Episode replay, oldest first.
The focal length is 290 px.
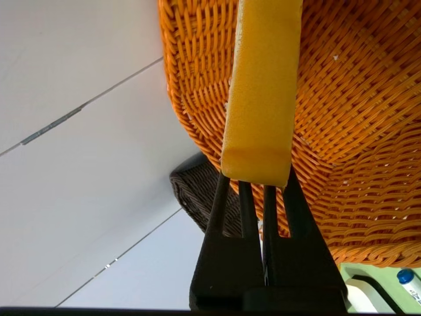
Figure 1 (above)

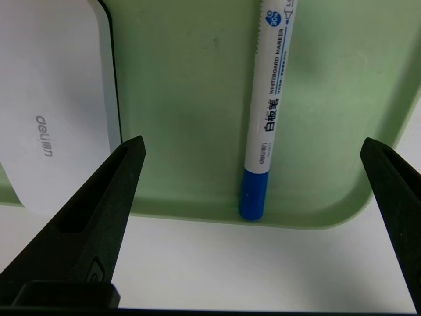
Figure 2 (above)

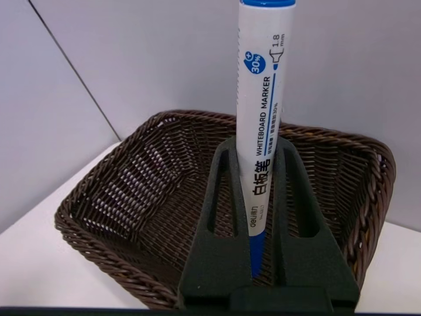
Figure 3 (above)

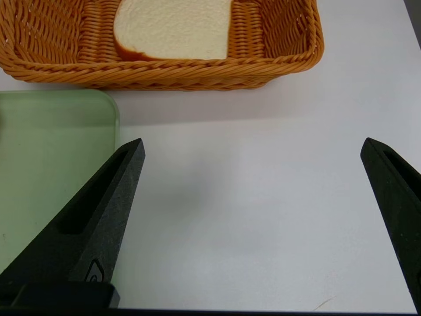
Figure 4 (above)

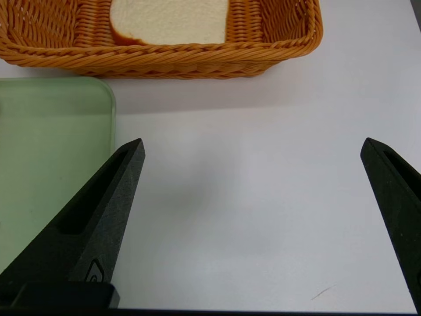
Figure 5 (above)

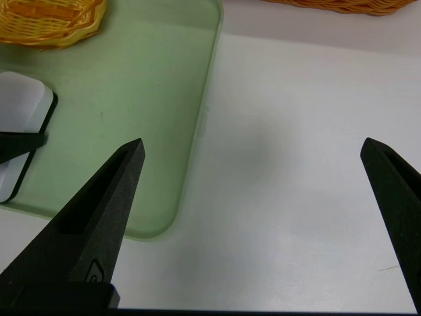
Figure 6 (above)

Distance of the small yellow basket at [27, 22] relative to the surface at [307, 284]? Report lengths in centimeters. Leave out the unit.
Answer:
39.6
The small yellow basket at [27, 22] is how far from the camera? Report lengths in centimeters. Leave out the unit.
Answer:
32.1
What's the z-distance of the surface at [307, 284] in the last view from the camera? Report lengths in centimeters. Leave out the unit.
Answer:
25.1
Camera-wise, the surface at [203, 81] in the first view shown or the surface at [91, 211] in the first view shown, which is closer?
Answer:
surface at [203, 81] in the first view shown
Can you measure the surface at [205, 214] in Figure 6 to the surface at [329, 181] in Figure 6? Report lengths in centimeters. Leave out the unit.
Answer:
12.3
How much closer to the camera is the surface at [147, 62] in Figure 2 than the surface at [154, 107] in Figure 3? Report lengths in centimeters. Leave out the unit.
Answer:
28.1
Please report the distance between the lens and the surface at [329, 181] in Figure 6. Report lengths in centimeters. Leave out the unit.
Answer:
26.4
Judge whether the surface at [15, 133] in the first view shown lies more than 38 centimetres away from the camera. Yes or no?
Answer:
no
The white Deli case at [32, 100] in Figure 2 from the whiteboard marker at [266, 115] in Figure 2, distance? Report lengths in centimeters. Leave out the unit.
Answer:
11.3
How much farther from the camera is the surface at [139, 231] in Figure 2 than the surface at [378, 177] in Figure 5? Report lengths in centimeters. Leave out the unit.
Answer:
12.2
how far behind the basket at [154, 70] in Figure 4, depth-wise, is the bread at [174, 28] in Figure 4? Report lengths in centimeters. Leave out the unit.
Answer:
7.4
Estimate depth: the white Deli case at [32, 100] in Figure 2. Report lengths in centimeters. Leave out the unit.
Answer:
13.6
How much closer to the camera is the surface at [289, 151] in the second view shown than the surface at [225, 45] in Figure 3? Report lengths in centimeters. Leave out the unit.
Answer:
9.2
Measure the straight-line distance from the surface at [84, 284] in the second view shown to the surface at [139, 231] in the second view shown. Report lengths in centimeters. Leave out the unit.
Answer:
16.8
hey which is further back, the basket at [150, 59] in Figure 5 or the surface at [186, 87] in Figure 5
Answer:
surface at [186, 87] in Figure 5
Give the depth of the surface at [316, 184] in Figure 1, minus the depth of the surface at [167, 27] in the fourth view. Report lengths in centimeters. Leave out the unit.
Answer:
-7.0
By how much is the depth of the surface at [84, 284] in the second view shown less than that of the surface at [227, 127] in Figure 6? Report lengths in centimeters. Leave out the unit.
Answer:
22.9
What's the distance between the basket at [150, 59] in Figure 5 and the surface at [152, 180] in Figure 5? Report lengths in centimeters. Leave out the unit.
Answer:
12.1
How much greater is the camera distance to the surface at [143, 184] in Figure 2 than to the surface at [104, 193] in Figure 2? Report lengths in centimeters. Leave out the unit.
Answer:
11.0
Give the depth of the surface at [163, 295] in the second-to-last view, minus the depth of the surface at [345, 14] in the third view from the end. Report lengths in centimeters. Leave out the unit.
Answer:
-12.8
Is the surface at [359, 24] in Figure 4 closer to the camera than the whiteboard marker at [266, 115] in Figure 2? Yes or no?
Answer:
no
